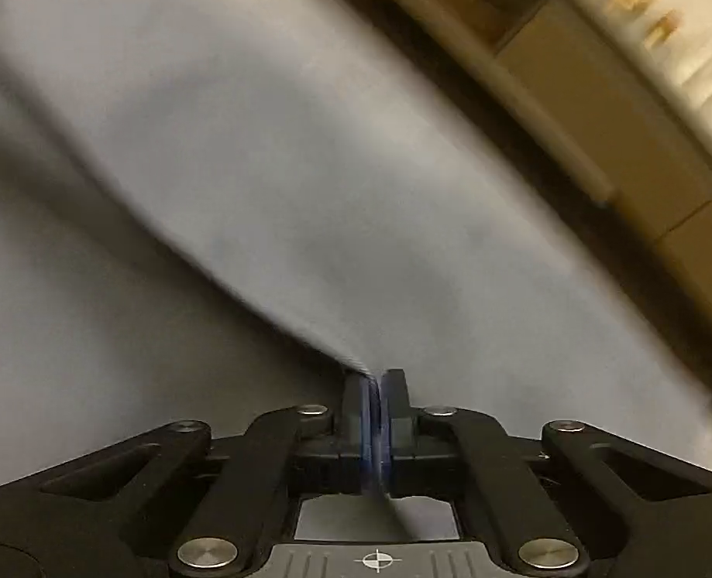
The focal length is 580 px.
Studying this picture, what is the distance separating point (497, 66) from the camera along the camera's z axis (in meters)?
1.207

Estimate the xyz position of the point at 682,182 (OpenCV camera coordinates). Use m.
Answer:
(0.737, -0.238, 1.143)

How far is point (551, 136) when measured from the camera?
4.055 feet

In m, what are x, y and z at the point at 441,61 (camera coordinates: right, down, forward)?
(0.207, -0.560, 1.333)

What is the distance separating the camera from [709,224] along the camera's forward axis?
115.8cm

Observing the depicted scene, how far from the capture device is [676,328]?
1.402 metres

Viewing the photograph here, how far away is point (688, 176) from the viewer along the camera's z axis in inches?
44.42

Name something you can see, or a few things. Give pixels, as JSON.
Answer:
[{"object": "garment", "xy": [187, 139]}]

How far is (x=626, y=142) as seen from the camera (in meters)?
1.161

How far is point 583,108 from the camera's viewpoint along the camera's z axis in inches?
46.02

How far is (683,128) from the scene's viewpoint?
110.3 cm
